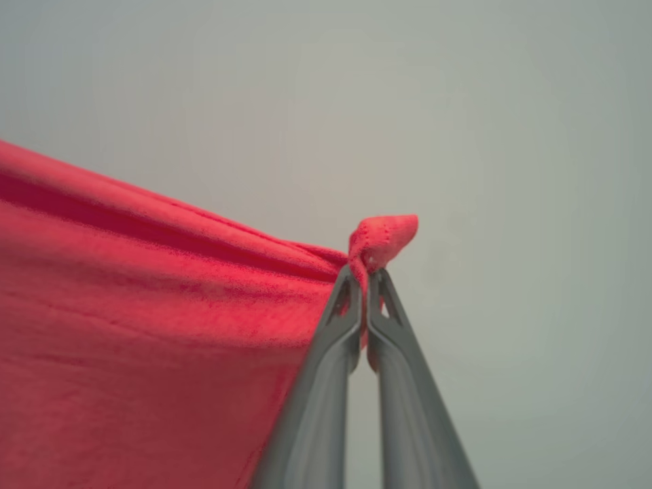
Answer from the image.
If you measured straight from the spot at (359, 42) to the spot at (390, 98) with a ruler, what would you get (cm)? A rough figure will do.
Answer:
4
From the camera's point of view, is the spot at (359, 42) or the spot at (494, 322) farther away?
Answer:
spot at (494, 322)
I'd like to know the distance between the spot at (254, 219) and the spot at (636, 302). (in cm) A rough figure will do.
Answer:
30
